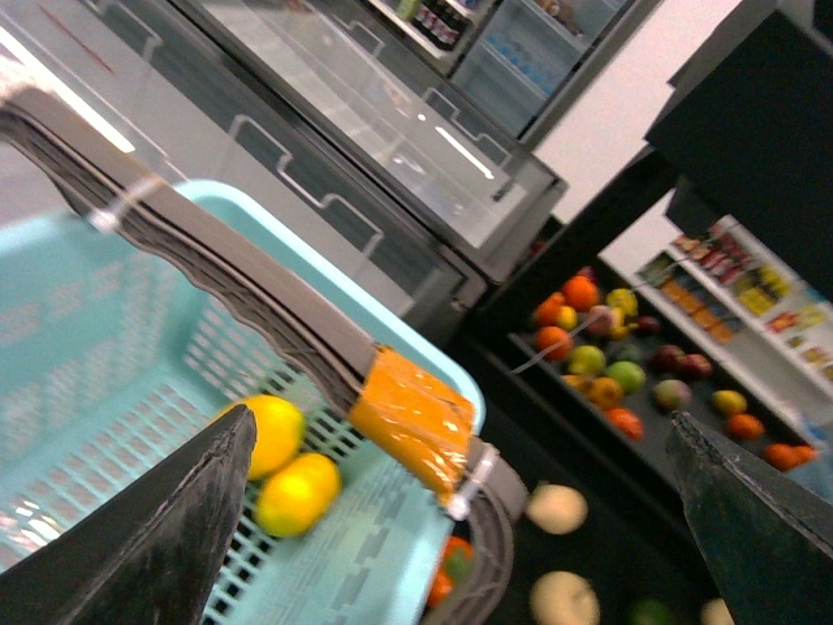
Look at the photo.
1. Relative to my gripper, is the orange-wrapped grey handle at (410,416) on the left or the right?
Hmm, left.
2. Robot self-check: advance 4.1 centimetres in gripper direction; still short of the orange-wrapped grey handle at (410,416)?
yes
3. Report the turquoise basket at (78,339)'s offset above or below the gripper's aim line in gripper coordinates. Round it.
Move the gripper 12 centimetres down.
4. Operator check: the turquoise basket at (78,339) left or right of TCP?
left
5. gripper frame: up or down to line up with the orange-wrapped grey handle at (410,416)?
It's down.
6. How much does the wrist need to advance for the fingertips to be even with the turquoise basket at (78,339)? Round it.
Approx. 22 centimetres.
